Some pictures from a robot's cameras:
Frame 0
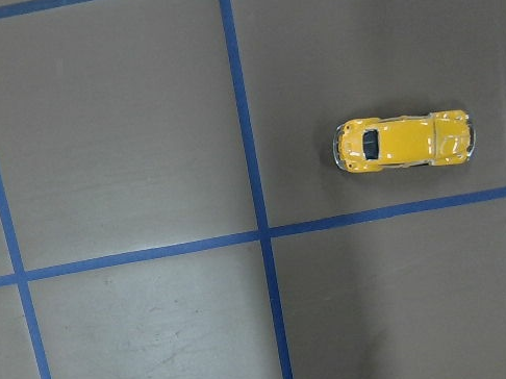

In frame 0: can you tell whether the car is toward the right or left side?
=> right
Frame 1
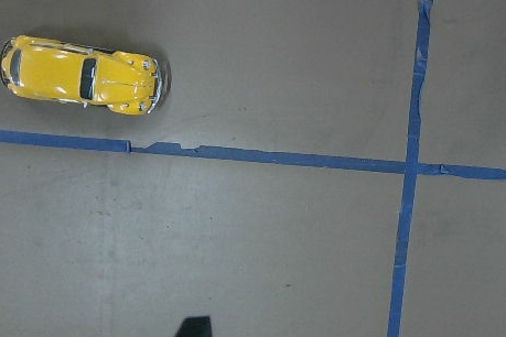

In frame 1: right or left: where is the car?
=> left
